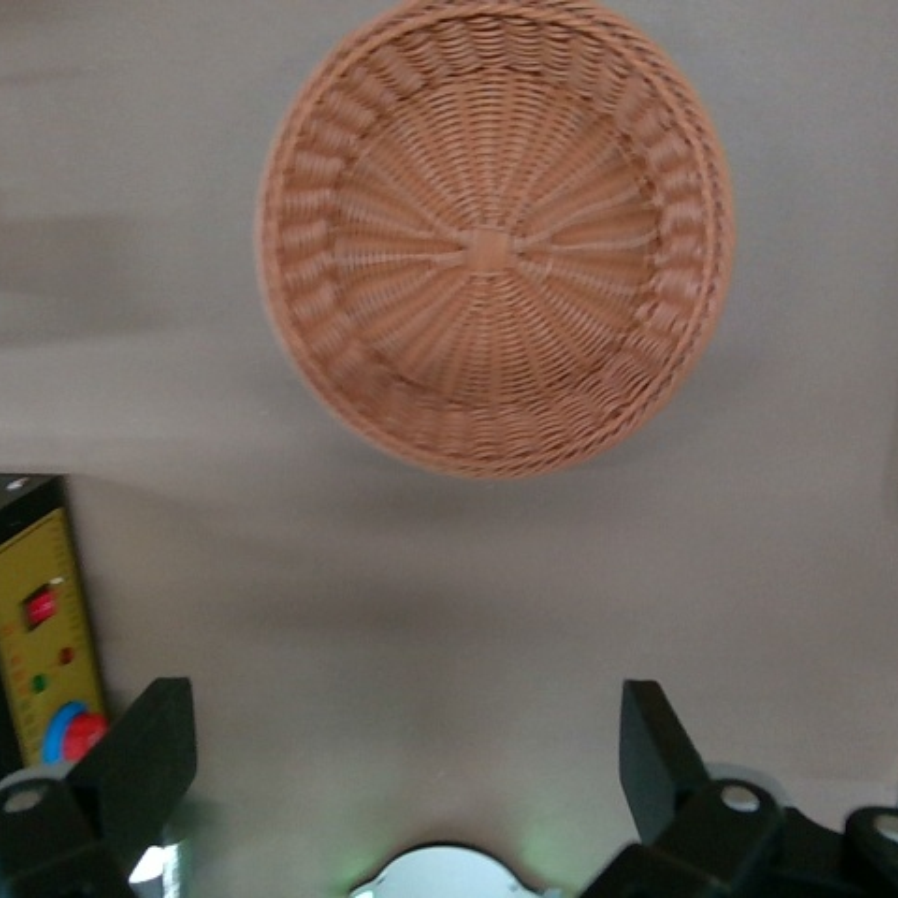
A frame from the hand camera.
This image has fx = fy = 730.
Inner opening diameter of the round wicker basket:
274 mm
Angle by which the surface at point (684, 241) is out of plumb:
30°
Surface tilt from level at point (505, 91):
2°
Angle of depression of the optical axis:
71°
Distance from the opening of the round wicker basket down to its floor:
45 mm
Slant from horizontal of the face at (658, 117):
64°
